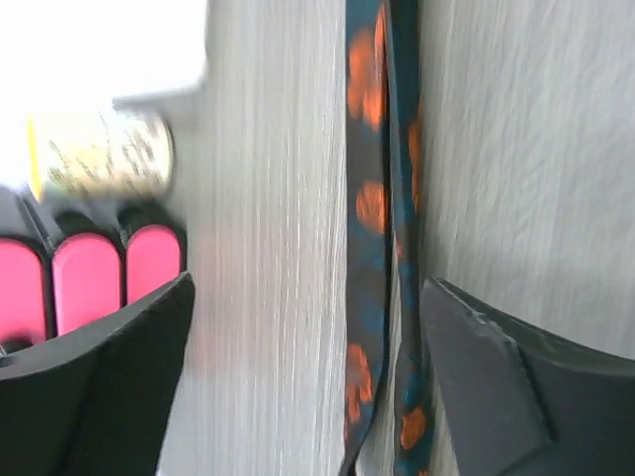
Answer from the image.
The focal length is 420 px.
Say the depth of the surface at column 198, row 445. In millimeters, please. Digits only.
441

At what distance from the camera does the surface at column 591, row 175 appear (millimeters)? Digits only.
143

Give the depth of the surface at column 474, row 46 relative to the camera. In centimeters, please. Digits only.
17.0

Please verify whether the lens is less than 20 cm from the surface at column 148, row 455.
yes

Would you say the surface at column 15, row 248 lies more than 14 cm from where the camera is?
yes

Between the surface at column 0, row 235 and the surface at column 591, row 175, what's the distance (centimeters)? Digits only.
39.2

